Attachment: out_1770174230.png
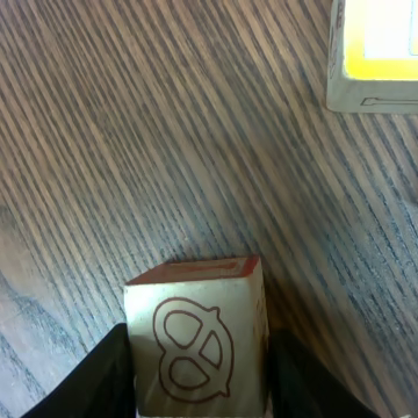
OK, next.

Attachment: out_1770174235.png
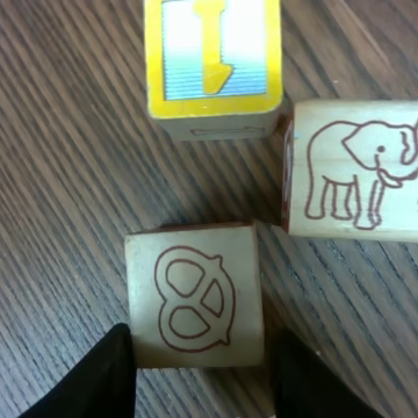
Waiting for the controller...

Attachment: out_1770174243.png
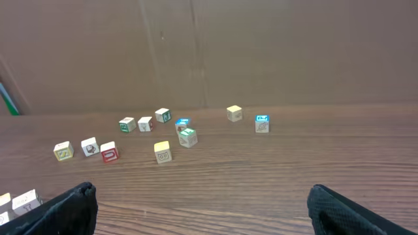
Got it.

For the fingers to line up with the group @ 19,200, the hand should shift 30.4 cm left.
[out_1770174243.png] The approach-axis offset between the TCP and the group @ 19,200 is 17.8 cm.
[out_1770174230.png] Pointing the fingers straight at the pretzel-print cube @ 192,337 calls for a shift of 0.4 cm left and 0.9 cm up.
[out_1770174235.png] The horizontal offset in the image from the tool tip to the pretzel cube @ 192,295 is 0.4 cm left.
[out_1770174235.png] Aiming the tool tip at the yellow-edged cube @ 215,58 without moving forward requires 0.1 cm right and 6.7 cm up.
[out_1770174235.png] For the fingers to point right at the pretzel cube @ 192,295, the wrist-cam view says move up.
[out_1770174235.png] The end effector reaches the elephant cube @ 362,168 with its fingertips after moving 3.1 cm right, 4.6 cm up and 0.2 cm forward.
